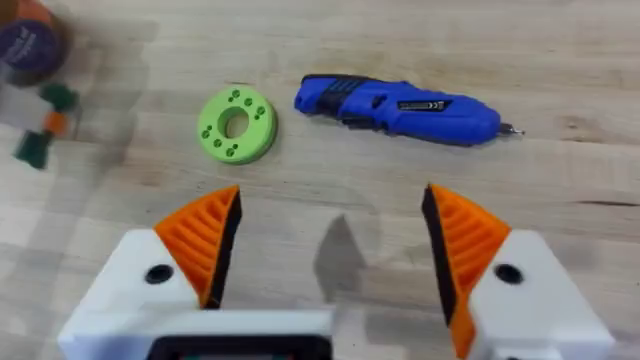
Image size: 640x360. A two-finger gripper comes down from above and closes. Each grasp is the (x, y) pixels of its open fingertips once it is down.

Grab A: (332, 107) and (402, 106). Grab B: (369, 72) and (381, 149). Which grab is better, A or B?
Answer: B

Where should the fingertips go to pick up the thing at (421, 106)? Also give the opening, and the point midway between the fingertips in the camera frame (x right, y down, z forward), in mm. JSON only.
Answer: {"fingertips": [[384, 144], [400, 79]], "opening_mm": 74, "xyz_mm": [71, -66, 385]}

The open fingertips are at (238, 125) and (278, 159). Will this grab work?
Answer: Yes

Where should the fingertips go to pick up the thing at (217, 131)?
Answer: [[241, 126], [269, 92]]

